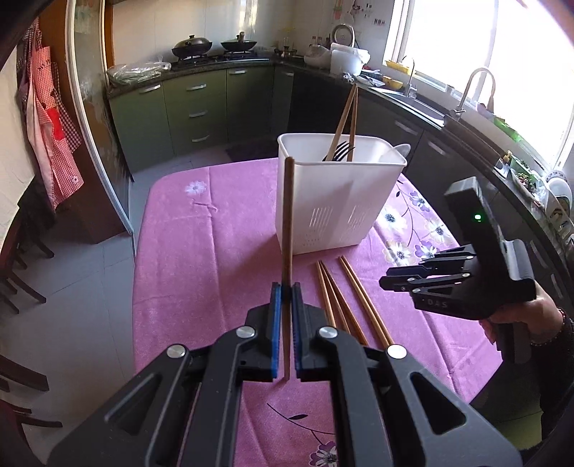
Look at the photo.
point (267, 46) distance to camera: 154.7 cm
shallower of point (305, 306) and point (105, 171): point (305, 306)
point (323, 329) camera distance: 8.0 cm
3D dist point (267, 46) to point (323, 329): 237.4 cm
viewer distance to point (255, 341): 7.6 cm
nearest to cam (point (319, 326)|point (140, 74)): point (319, 326)
